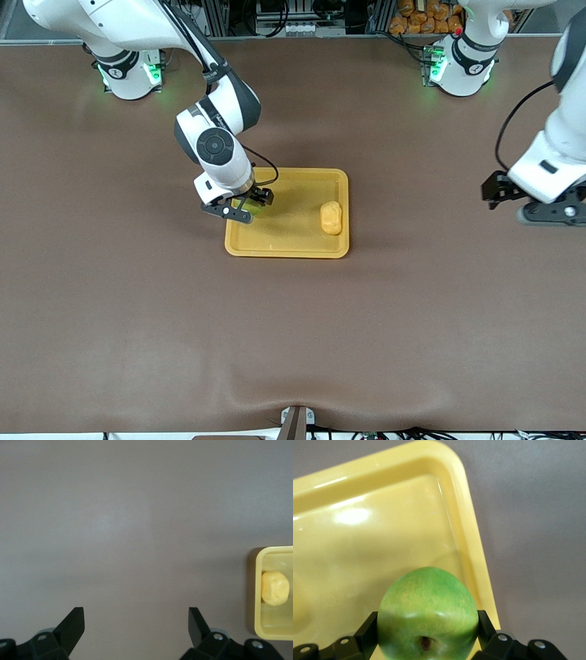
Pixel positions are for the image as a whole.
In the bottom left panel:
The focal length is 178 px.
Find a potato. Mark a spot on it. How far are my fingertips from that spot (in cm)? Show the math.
Where the fingertips would meet: at (136, 619), depth ≈ 16.4 cm
Potato: at (275, 587), depth ≈ 45.7 cm
Forward = object depth − fingertip depth = 45.7 − 16.4 = 29.3 cm
Right of the fingertips ≈ 34.3 cm
Down from the fingertips ≈ 3.1 cm
Distance = √(forward² + right² + down²) = √(29.3² + 34.3² + 3.1²) = 45.2 cm
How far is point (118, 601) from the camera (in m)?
0.57
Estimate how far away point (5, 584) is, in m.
0.62
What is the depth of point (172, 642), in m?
0.56
